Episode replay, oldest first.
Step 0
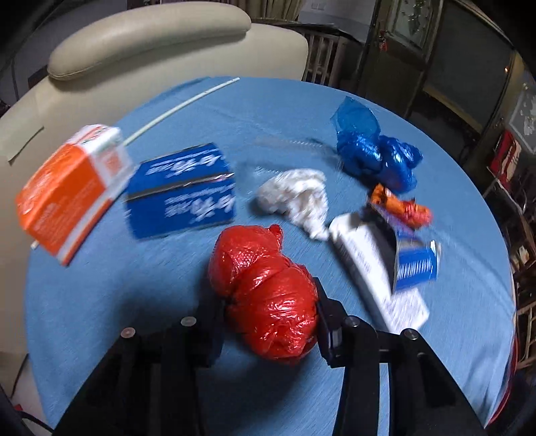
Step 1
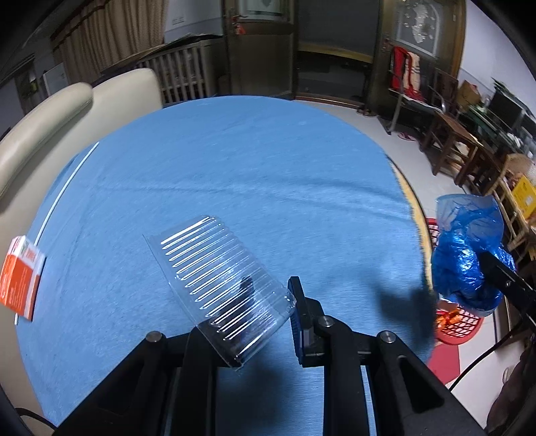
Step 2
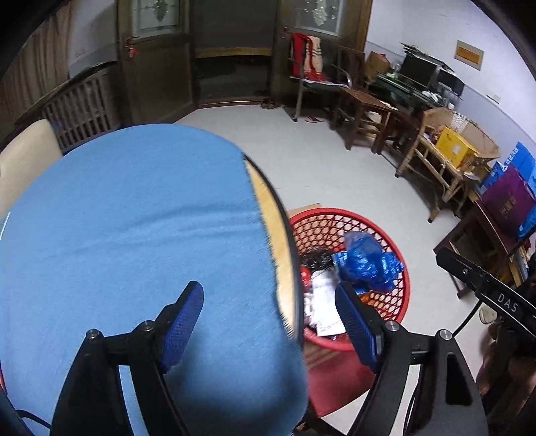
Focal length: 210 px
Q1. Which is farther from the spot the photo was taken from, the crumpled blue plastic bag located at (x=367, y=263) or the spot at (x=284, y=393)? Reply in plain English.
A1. Seen from the camera, of the crumpled blue plastic bag located at (x=367, y=263) and the spot at (x=284, y=393) the further one is the crumpled blue plastic bag located at (x=367, y=263).

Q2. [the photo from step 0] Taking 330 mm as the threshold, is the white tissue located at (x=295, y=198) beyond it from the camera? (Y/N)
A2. N

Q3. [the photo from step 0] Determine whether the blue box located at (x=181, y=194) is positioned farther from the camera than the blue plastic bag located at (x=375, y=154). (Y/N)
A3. N

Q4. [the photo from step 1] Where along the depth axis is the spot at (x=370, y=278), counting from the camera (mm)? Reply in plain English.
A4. Along the camera's viewing axis, the spot at (x=370, y=278) is 193 mm out.

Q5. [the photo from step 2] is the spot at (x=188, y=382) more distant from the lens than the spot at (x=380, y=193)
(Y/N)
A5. N

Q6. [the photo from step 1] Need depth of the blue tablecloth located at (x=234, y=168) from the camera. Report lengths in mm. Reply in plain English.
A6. The distance between the lens and the blue tablecloth located at (x=234, y=168) is 305 mm.

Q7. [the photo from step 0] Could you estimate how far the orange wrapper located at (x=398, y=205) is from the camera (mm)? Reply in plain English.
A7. The estimated depth of the orange wrapper located at (x=398, y=205) from the camera is 177 mm.

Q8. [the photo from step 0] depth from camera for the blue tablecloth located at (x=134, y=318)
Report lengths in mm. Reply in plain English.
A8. The estimated depth of the blue tablecloth located at (x=134, y=318) from the camera is 120 mm.

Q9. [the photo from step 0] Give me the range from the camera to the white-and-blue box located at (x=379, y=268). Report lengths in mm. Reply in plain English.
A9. The distance from the camera to the white-and-blue box located at (x=379, y=268) is 142 mm.

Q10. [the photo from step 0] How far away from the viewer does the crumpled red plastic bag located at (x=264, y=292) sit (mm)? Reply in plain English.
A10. The distance from the camera to the crumpled red plastic bag located at (x=264, y=292) is 88 mm.

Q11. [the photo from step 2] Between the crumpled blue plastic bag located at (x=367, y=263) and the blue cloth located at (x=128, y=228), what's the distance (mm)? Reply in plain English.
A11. Going straight from the crumpled blue plastic bag located at (x=367, y=263) to the blue cloth located at (x=128, y=228) covers 363 mm.

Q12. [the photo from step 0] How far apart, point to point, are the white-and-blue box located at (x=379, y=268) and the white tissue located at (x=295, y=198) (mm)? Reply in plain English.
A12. The Euclidean distance from the white-and-blue box located at (x=379, y=268) to the white tissue located at (x=295, y=198) measures 87 mm.

